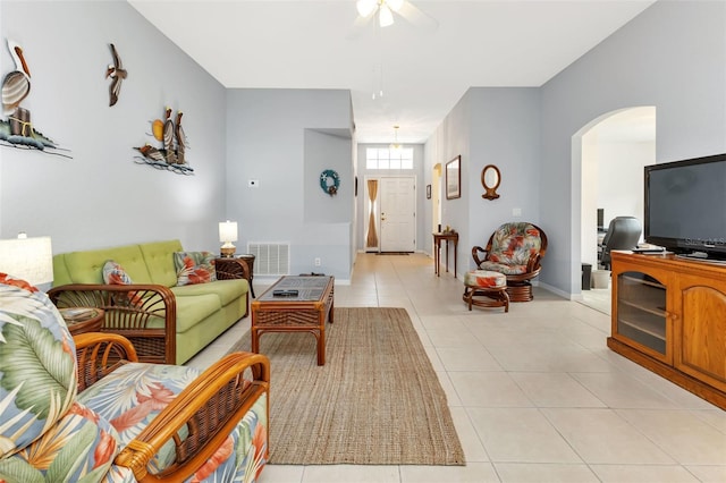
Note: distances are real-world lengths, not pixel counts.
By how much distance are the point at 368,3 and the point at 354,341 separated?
257cm

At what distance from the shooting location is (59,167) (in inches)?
102

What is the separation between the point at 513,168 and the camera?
17.9 feet

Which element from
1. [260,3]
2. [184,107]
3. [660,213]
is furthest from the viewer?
[184,107]

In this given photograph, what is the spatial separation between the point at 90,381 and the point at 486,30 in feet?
13.8

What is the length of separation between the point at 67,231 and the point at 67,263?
0.98 feet

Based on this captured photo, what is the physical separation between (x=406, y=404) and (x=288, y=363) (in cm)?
99

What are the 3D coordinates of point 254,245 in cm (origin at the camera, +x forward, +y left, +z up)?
(571, 164, -6)

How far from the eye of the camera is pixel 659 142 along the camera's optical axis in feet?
10.5

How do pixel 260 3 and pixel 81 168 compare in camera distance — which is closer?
pixel 81 168

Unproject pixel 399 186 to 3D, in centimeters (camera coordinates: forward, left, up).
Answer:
(1043, -102, 152)

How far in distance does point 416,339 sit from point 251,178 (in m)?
3.72

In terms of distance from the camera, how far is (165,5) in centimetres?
335

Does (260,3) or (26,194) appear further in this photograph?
(260,3)

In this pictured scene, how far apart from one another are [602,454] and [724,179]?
181cm

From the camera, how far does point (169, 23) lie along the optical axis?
366 centimetres

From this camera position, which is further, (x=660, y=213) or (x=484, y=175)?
(x=484, y=175)

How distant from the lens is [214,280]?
3766 mm

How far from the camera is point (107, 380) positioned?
56.2 inches

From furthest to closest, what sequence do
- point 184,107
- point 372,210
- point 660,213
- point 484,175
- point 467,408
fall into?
point 372,210 → point 484,175 → point 184,107 → point 660,213 → point 467,408

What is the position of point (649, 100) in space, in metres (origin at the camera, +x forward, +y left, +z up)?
(3.37, -2.57, 1.27)

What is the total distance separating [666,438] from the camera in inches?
71.7

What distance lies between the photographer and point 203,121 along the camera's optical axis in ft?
15.9
